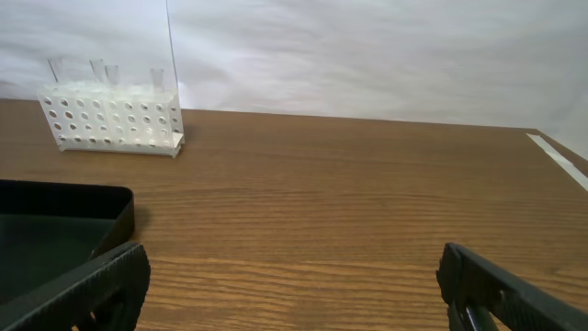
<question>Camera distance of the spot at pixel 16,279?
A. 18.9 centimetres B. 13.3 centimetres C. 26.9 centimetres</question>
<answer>C. 26.9 centimetres</answer>
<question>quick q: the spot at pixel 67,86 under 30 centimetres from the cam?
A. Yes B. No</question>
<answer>B. No</answer>
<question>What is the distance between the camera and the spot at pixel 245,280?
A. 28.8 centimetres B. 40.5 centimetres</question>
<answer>A. 28.8 centimetres</answer>
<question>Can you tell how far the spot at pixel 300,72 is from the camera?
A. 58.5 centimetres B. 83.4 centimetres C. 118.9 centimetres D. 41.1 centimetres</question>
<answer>A. 58.5 centimetres</answer>
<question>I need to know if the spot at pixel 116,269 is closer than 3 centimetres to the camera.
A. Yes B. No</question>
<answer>B. No</answer>
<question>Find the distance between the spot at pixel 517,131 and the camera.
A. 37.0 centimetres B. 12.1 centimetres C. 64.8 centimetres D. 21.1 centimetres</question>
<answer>C. 64.8 centimetres</answer>
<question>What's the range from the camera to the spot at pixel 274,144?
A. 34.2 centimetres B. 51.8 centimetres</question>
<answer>B. 51.8 centimetres</answer>
